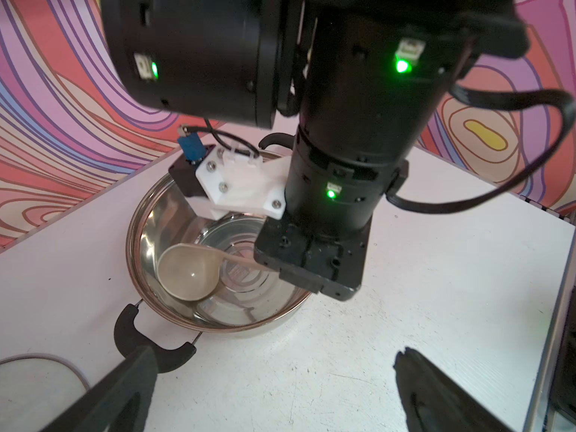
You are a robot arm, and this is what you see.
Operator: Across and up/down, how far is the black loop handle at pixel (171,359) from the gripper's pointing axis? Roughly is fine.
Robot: left by 0.10 metres, down by 0.12 metres
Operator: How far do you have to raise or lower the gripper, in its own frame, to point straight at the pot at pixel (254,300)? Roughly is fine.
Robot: down by 0.18 metres
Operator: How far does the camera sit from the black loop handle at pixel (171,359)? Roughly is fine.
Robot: 0.23 metres
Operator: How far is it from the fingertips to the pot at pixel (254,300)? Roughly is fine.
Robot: 0.29 metres
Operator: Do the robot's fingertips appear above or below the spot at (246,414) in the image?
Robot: above
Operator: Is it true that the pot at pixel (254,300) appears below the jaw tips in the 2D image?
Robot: no
